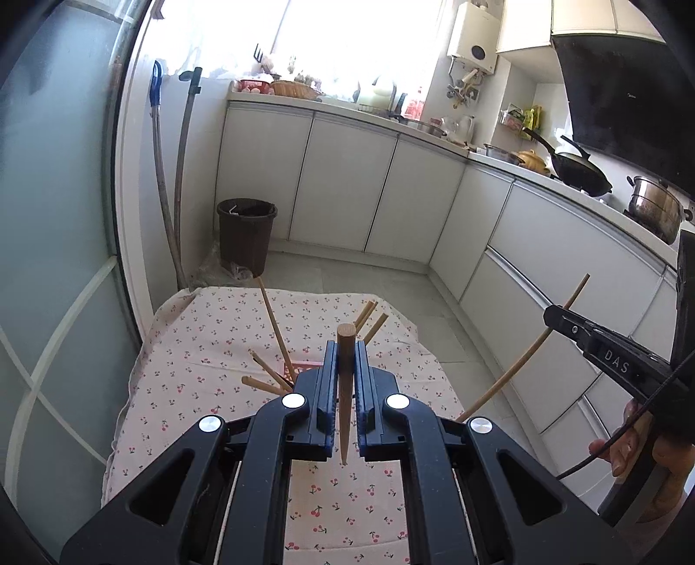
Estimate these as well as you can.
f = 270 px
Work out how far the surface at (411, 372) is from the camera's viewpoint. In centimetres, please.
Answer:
Somewhere near 53.7 cm.
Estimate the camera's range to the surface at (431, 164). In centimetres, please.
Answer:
Around 119.7 cm.
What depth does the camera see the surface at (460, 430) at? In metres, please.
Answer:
Approximately 0.069 m.
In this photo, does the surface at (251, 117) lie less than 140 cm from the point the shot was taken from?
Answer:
yes
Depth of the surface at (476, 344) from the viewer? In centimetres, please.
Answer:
It's 108.7 cm away.
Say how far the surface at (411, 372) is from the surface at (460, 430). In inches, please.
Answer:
Just about 19.7 in.
